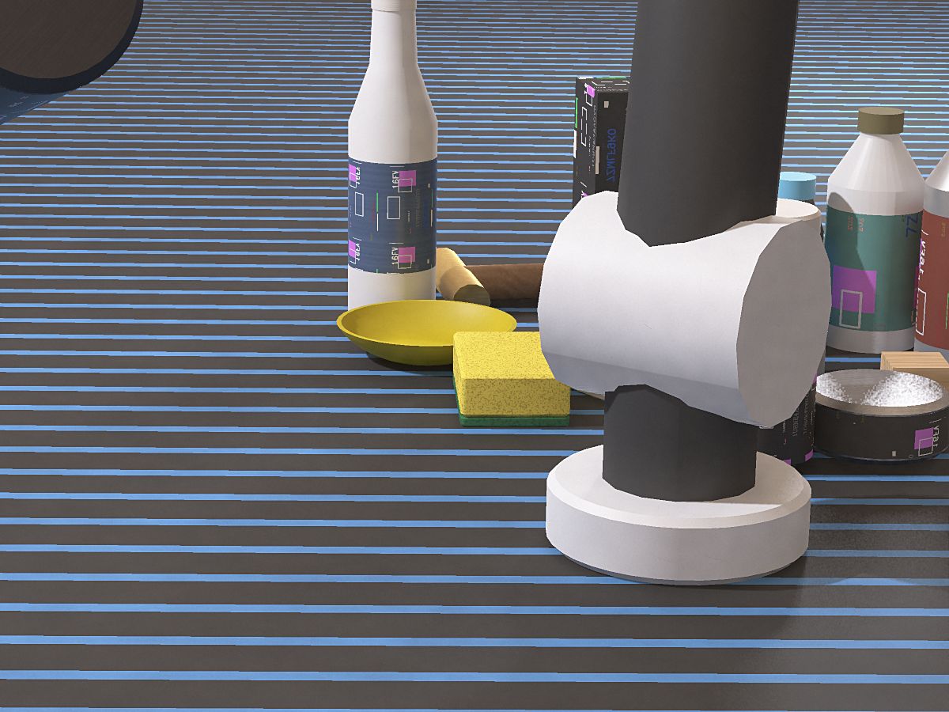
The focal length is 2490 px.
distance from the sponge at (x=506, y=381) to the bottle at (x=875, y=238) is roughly 0.3 meters
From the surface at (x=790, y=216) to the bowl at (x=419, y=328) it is 0.4 meters.
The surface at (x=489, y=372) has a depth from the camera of 1.5 meters.
